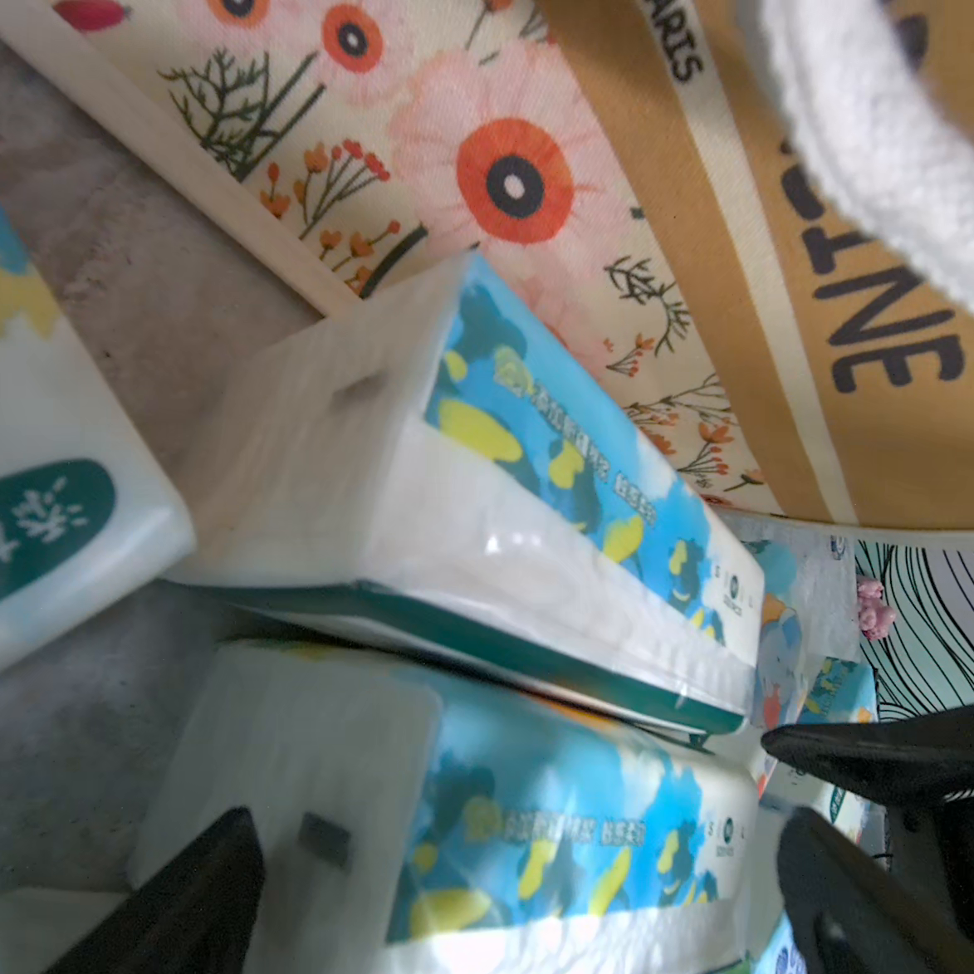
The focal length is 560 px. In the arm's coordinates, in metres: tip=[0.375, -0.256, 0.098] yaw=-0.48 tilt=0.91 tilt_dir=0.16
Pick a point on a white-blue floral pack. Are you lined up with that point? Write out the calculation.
White-blue floral pack: pixel (337, 760)
Going straight down, the gripper lands at: (521, 824)
Gap right in the image ≈ -0.024 m
Gap up in the image ≈ 0.011 m
Image right, in the arm's axes = (cos(yaw), sin(yaw)) = (cos(-0.48), sin(-0.48)) = (0.887, -0.462)
Image up, in the arm's axes = (-sin(yaw), cos(yaw)) = (0.462, 0.887)
Move = gap right · image right + gap up · image up = -0.024 · (0.887, -0.462) + 0.011 · (0.462, 0.887) = (-0.016, 0.021) m
New position = tip + move = (0.375, -0.256) + (-0.016, 0.021) = (0.359, -0.235) m
Distance to move = √((-0.016)² + 0.021²) = 0.026 m
Lined up (within 0.02 m)? 0.026 ≥ 0.02, so no
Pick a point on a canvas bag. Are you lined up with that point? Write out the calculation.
Canvas bag: pixel (858, 345)
Going straight down, the gripper lands at: (521, 824)
Gap right in the image ≈ 0.099 m
Gap up in the image ≈ 0.092 m
Image right, in the arm's axes = (cos(yaw), sin(yaw)) = (cos(-0.48), sin(-0.48)) = (0.887, -0.462)
Image up, in the arm's axes = (-sin(yaw), cos(yaw)) = (0.462, 0.887)
Move = gap right · image right + gap up · image up = 0.099 · (0.887, -0.462) + 0.092 · (0.462, 0.887) = (0.130, 0.036) m
New position = tip + move = (0.375, -0.256) + (0.130, 0.036) = (0.505, -0.220) m
Distance to move = √(0.130² + 0.036²) = 0.135 m
Lined up (within 0.02 m)? 0.135 ≥ 0.02, so no
